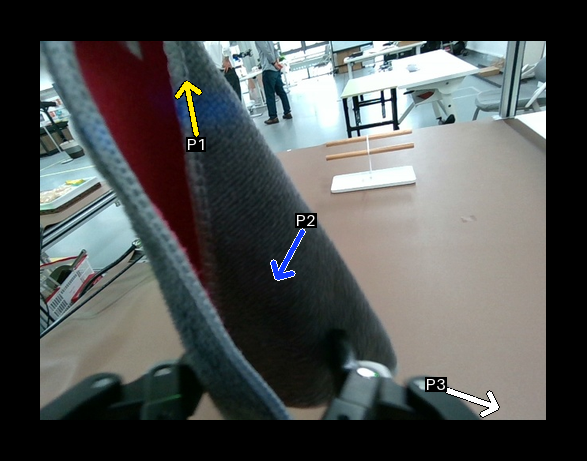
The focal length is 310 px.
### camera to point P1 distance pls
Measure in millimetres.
approximately 94 millimeters

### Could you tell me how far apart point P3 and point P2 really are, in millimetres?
approximately 375 millimeters

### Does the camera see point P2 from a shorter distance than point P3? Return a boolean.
true

